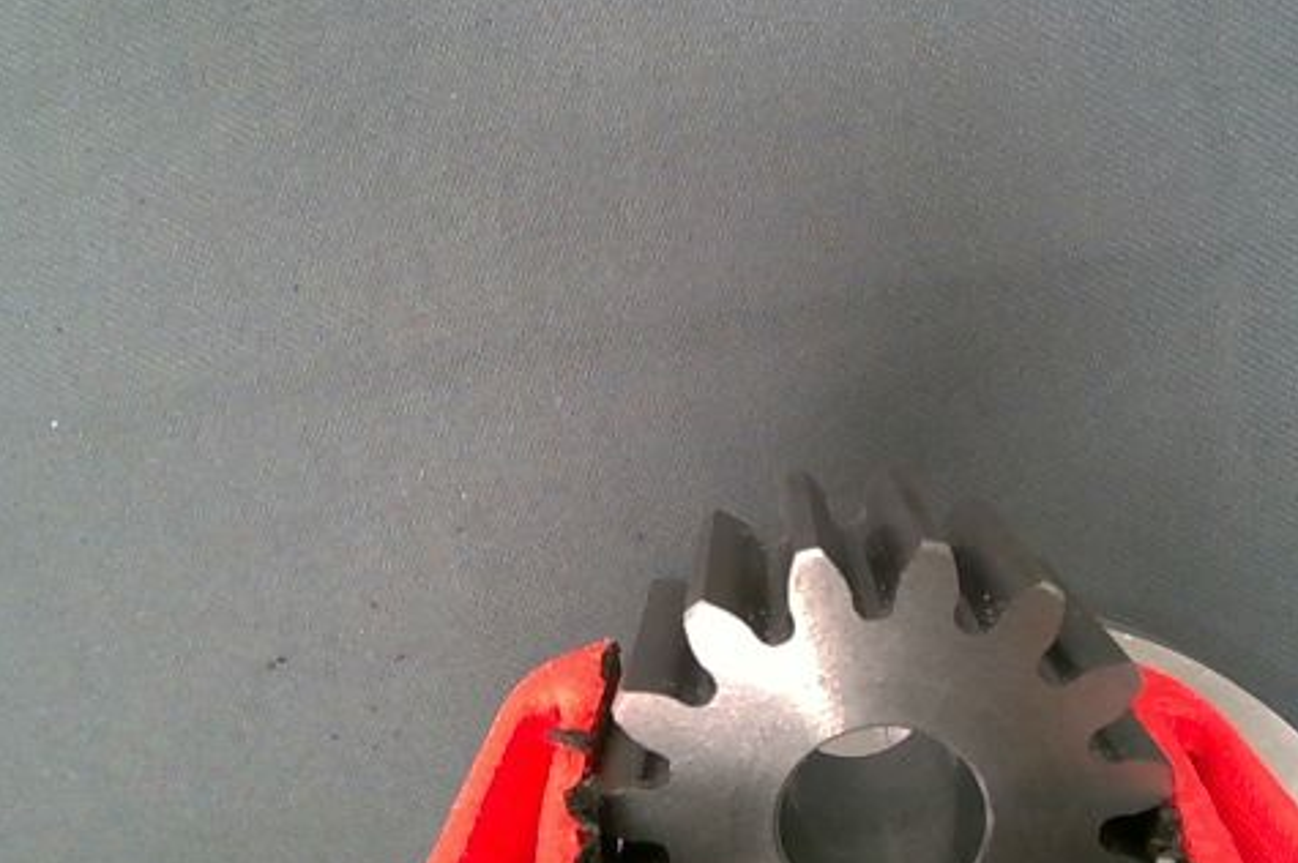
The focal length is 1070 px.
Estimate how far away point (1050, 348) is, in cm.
16.7
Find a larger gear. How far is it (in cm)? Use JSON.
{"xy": [878, 755], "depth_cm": 8.6}
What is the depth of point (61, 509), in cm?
16.9
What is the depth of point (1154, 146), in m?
0.165
